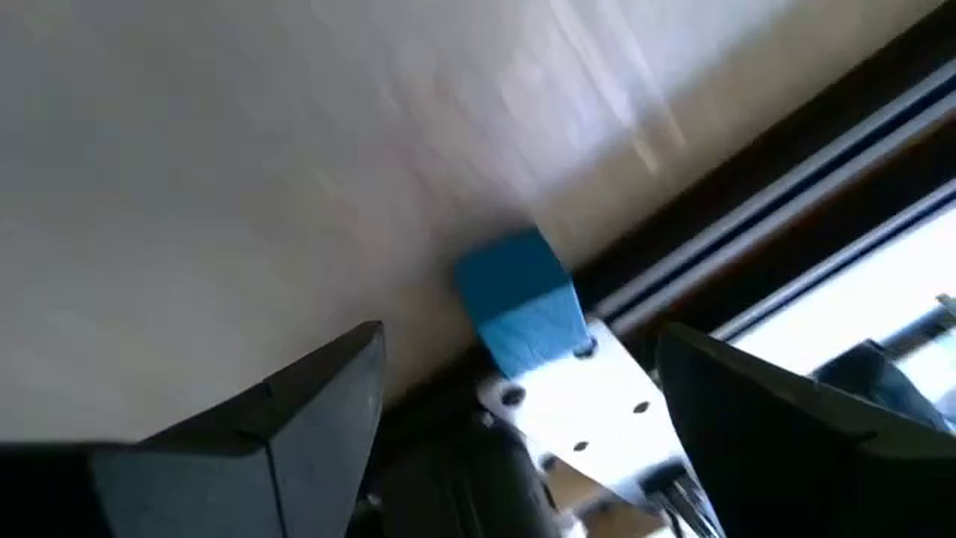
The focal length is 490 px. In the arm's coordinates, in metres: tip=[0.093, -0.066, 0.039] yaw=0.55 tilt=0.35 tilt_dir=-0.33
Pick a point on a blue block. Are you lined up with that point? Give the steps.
Blue block: at (513, 281)
Where the gripper would land: (478, 244)
Gap right in the picture ~ 0.006 m
Gap up in the picture ~ -0.004 m
Picture right, in the arm's axes = (cos(yaw), sin(yaw)) = (cos(0.55), sin(0.55)) = (0.853, 0.523)
Picture up, in the arm's axes = (-sin(yaw), cos(yaw)) = (-0.523, 0.853)
Move = gap right * picture right + gap up * picture up = 0.006 * (0.853, 0.523) + (-0.004) * (-0.523, 0.853) = (0.007, 0.000) m
New position = tip + move = (0.093, -0.066) + (0.007, 0.000) = (0.100, -0.066) m
Length of the move = sqrt(0.007**2 + 0.000**2) = 0.007 m
Lined up (within 0.02 m)? 0.007 < 0.02, so yes
